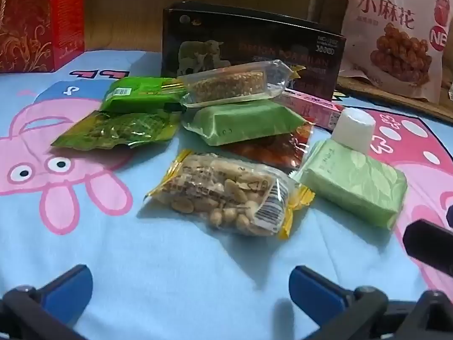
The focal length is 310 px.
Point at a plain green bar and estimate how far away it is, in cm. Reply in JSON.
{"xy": [242, 121], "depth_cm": 22.2}
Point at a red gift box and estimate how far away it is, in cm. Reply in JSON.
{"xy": [14, 3], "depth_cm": 29.4}
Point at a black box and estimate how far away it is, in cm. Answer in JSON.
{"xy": [250, 46], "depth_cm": 29.4}
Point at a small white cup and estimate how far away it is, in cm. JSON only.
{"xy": [353, 128], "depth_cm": 21.5}
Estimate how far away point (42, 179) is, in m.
0.20
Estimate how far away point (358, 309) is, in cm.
7.4
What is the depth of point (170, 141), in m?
0.24
